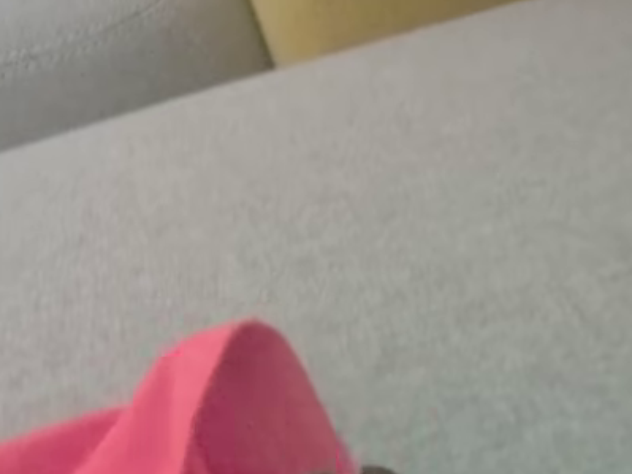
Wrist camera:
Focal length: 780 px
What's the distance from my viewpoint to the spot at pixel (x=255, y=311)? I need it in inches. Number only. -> 8.2
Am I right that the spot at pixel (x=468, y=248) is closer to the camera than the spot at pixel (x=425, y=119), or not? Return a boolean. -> true
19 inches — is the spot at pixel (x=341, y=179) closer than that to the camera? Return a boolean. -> true
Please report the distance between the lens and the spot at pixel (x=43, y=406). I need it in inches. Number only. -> 7.7
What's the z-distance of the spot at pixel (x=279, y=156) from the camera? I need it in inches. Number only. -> 10.6
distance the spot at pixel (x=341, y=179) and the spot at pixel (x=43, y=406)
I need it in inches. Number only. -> 4.4
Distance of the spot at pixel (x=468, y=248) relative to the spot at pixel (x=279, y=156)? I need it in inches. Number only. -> 3.2
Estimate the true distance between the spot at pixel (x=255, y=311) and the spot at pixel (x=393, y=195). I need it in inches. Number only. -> 2.3
